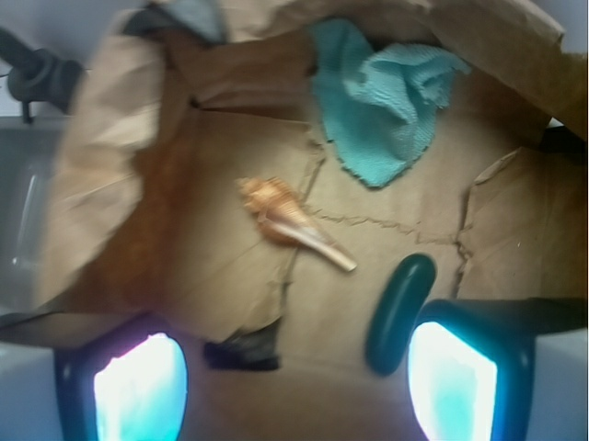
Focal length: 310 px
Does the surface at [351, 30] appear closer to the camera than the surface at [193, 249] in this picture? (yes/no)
Yes

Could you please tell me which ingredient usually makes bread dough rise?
Yeast

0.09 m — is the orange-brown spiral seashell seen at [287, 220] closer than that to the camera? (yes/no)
No

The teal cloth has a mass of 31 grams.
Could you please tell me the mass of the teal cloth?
31 grams

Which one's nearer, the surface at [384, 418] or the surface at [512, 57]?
The surface at [512, 57] sits closer.

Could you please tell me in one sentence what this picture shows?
A robot gripper's camera looks down on creased brown paper holding a spiral seashell, a dark green pickle-shaped object and a teal cloth.

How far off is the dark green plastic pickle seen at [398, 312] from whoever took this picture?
The camera is 0.173 m from the dark green plastic pickle seen at [398, 312].

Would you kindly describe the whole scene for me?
The view looks down on a surface of crumpled and creased brown paper, with a spiral seashell, a dark green rounded object like a pickle, a teal cloth and a small black scrap lying on it. Two gripper fingers with bright, bluish glowing pads reach in from the bottom corners. Part of a grey container or bin is visible at the left edge.

